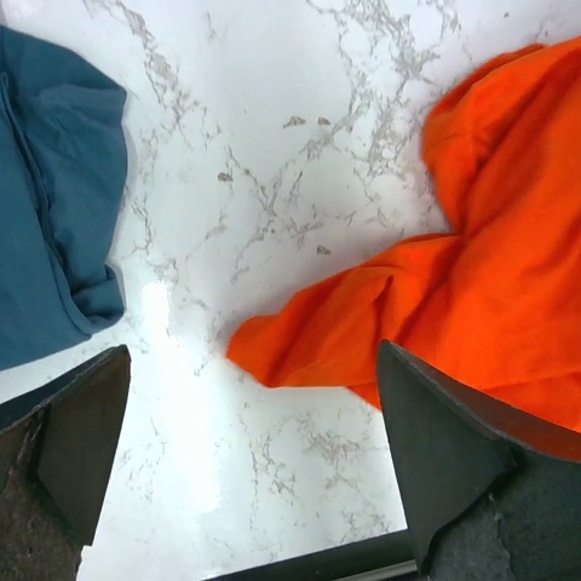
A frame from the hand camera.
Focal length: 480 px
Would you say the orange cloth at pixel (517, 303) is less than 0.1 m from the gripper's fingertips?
no
